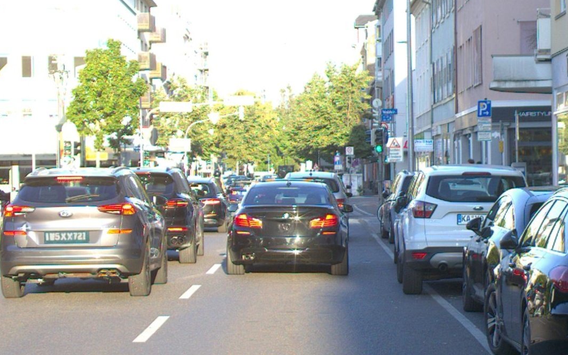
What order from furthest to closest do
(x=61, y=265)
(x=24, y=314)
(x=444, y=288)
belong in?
1. (x=444, y=288)
2. (x=61, y=265)
3. (x=24, y=314)

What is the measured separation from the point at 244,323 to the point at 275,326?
0.45 metres

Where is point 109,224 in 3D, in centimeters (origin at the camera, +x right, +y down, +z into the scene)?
(-215, 57, 2268)

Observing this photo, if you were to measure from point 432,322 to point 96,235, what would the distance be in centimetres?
539

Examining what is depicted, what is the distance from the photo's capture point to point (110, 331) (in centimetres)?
1835

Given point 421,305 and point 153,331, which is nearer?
point 153,331

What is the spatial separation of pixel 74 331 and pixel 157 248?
472 cm

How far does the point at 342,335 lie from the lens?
58.0ft

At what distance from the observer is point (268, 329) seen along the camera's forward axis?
18342 mm

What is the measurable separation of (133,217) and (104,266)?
706 mm

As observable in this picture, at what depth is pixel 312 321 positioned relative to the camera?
64.2ft

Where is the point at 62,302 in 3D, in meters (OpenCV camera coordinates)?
(-2.69, 1.51, 22.30)

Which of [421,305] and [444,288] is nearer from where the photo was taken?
[421,305]

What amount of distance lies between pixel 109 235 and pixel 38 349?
6366 mm

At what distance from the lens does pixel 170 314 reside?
2042 centimetres

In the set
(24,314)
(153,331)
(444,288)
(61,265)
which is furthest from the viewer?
(444,288)

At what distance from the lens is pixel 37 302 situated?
73.5ft

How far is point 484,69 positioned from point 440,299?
166 ft

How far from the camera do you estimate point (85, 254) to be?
2266 cm

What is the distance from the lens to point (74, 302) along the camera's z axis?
73.1 ft

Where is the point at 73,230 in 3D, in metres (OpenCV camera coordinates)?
(-2.60, 0.65, 22.70)

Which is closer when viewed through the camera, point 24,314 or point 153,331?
point 153,331

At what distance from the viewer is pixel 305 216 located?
27366 mm
